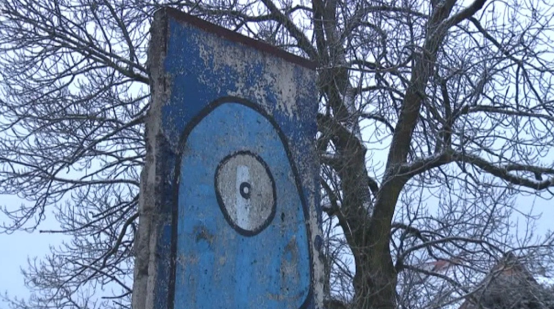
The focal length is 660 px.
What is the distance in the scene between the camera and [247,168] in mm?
2788

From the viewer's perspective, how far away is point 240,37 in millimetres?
2905

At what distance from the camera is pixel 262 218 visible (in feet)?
9.16

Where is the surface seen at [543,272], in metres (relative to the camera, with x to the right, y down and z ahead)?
(2.63, 1.16, 6.54)

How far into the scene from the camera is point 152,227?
2.34 metres

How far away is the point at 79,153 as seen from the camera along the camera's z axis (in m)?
6.73

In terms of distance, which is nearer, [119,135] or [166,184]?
[166,184]

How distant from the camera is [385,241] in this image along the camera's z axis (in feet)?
23.1

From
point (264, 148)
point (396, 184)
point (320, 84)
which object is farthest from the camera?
point (396, 184)

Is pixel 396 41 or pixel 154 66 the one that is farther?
pixel 396 41

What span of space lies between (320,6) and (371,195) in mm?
2066

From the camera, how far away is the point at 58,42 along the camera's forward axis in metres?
6.82

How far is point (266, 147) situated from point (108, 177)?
4.66 m

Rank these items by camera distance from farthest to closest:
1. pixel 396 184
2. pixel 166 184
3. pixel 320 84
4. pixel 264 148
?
pixel 396 184 → pixel 320 84 → pixel 264 148 → pixel 166 184

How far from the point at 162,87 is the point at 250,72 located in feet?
1.82

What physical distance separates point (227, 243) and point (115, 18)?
456 cm

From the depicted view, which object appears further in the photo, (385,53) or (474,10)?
(474,10)

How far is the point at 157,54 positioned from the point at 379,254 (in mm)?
4895

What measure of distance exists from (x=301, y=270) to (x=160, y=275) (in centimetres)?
83

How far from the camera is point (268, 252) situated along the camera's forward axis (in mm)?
2784

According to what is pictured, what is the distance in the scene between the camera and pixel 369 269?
6.58 metres

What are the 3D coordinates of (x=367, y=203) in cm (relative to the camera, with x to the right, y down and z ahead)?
(92, 49, 672)

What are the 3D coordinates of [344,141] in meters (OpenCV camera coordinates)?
(0.62, -0.12, 6.11)
